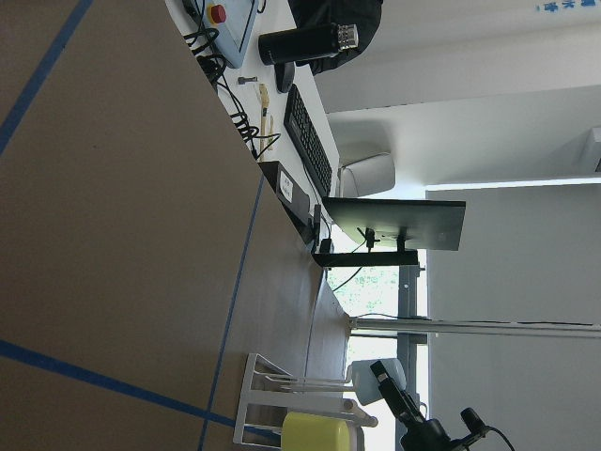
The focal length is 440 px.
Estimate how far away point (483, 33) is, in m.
2.214
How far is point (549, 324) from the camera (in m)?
1.206
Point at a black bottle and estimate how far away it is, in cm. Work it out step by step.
Location: (320, 41)
Edges: (259, 51), (357, 35)
Size in pixels = sqrt((357 - 259)^2 + (51 - 35)^2) = 99 px
True size ≈ 23.0 cm
Distance from the camera = focal length * true size / size in pixels = 440 * 23.0 / 99 = 102.2 cm
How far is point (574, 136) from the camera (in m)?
2.267
